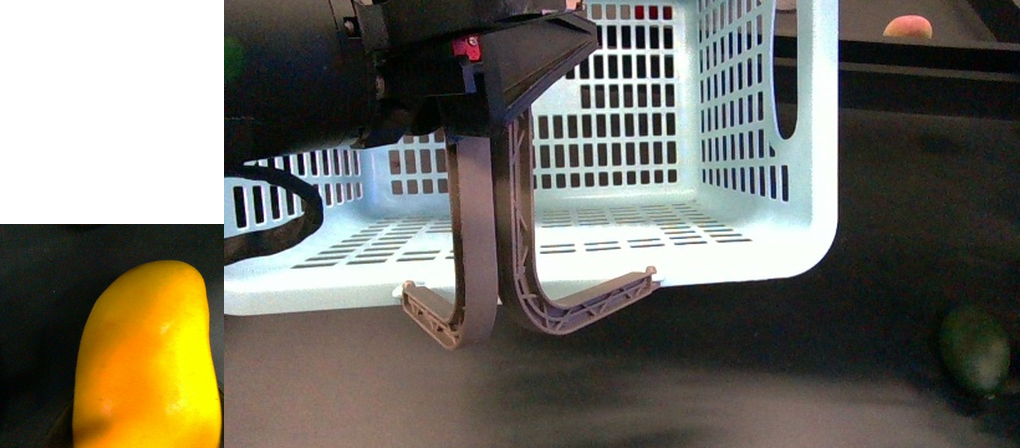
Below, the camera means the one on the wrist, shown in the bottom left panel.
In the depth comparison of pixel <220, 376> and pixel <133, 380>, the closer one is pixel <133, 380>.
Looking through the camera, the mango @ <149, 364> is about 2.5in away.
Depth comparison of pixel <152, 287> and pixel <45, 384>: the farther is pixel <45, 384>.
